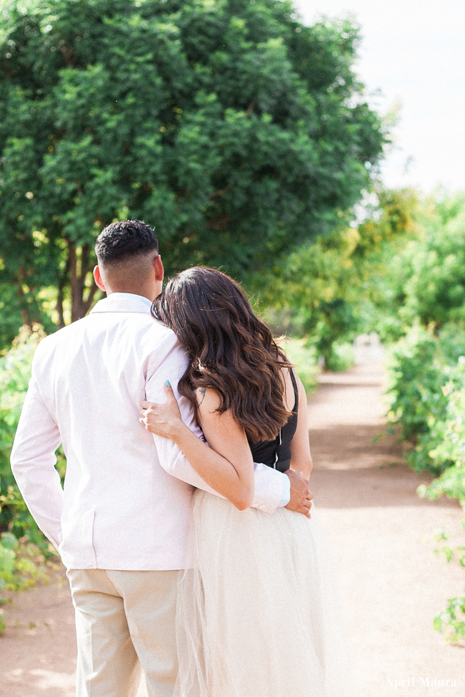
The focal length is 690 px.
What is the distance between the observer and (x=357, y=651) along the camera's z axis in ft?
14.6

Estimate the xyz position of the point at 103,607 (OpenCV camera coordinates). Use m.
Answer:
(-0.42, 0.85, 2.26)

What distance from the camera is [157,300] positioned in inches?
95.9

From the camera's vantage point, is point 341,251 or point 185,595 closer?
point 185,595

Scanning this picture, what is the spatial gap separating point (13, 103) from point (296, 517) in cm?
887

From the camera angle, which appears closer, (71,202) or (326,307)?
(71,202)

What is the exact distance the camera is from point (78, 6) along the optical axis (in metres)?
9.17

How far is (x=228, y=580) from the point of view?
2.31 m

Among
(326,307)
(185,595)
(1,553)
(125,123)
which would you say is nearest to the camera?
(185,595)

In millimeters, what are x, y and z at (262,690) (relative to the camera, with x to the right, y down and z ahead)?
(101, 1134, 2281)

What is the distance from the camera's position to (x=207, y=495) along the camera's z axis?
2307 mm

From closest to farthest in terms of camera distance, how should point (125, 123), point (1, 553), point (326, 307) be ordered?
point (1, 553), point (125, 123), point (326, 307)

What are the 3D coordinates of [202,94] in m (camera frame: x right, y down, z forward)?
(-0.40, -3.37, 9.11)

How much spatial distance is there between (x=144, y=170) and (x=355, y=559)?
17.4 ft

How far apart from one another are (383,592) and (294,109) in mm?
6772

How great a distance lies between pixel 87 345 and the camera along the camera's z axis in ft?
7.46

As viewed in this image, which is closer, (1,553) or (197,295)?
(197,295)

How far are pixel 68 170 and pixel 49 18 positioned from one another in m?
2.12

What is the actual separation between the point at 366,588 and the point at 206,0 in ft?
25.5

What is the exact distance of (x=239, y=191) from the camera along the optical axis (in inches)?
372

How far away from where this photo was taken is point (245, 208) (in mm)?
9992

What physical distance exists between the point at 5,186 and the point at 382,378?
35054 mm

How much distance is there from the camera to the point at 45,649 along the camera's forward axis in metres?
4.51
